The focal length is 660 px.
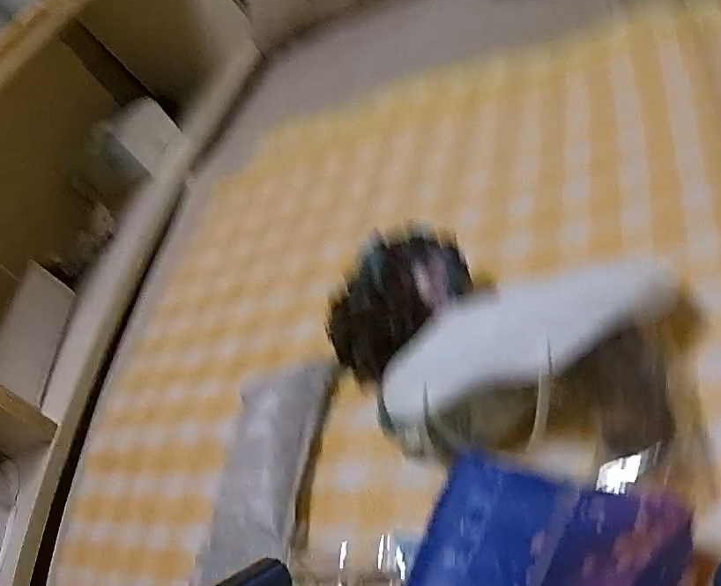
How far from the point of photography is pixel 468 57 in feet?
2.078

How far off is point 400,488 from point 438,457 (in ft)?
0.087

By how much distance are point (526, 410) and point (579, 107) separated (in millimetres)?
274

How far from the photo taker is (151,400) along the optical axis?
1.705ft

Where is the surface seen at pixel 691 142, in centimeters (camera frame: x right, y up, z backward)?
(20.6, 10.4, -37.8)

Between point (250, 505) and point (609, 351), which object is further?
point (250, 505)

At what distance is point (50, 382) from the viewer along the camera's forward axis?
0.645m

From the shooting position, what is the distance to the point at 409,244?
39.1cm

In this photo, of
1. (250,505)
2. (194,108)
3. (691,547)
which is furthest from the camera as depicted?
(194,108)

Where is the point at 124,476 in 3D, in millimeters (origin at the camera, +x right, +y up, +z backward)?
(-188, -132, -474)

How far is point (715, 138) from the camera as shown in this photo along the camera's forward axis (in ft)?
1.203

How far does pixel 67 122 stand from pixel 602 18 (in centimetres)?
79.9

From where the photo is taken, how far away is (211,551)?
13.93 inches

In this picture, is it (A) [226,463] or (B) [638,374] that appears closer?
(B) [638,374]

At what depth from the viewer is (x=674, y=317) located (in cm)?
30.1

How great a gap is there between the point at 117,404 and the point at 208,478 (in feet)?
0.560

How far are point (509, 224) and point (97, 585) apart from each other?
1.263 feet

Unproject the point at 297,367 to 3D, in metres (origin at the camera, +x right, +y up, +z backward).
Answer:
(-0.040, -0.046, -0.416)

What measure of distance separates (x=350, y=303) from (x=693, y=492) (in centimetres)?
21.8

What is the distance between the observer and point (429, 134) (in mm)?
561

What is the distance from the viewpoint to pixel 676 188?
1.186 ft

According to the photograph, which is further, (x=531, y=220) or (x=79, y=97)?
(x=79, y=97)

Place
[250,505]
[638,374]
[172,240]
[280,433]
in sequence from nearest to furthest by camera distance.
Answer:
1. [638,374]
2. [250,505]
3. [280,433]
4. [172,240]
